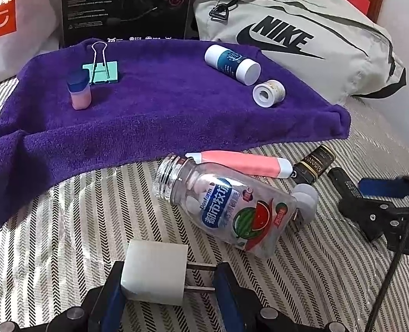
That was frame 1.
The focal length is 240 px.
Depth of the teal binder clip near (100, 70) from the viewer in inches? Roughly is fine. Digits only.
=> 10
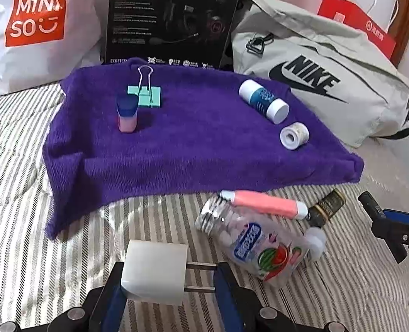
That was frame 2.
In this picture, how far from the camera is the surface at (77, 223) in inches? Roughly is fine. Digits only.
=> 6
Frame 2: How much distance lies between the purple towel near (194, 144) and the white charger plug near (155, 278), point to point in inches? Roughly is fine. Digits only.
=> 7
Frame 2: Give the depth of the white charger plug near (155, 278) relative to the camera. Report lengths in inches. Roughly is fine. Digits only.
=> 4
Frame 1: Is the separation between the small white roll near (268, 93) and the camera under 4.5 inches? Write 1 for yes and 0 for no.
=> 0
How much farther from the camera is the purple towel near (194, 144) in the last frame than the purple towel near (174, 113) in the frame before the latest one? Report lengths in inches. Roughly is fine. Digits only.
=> 3
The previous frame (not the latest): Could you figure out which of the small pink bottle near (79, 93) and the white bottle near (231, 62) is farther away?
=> white bottle
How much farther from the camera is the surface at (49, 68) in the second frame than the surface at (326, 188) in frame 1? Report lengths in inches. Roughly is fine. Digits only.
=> 3
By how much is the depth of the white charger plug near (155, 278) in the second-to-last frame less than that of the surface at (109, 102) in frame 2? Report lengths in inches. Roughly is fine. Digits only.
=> 7
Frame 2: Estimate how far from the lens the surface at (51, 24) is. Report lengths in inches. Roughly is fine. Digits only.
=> 9
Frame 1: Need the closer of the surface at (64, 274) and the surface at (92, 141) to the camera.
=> surface at (64, 274)
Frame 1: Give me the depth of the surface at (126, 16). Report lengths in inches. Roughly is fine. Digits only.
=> 13
